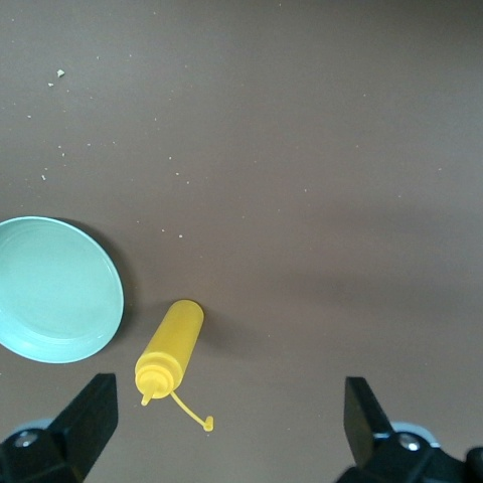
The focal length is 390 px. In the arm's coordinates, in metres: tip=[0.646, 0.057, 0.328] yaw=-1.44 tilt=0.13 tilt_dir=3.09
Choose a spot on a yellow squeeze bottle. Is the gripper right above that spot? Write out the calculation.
Yellow squeeze bottle: pixel (168, 350)
Where the gripper would land: (254, 227)
Offset right in the picture ≈ -0.085 m
Offset up in the picture ≈ -0.103 m
Picture right, in the arm's axes = (cos(yaw), sin(yaw)) = (cos(-1.44), sin(-1.44)) = (0.130, -0.991)
Picture up, in the arm's axes = (-sin(yaw), cos(yaw)) = (0.991, 0.130)
Move = offset right * picture right + offset up * picture up = -0.085 * (0.130, -0.991) + (-0.103) * (0.991, 0.130) = (-0.113, 0.071) m
Goal = tip + move = (0.646, 0.057) + (-0.113, 0.071) = (0.533, 0.128) m
Length of the move = sqrt((-0.113)^2 + 0.071^2) = 0.133 m
Lined up (within 0.02 m)? 0.133 >= 0.02, so no
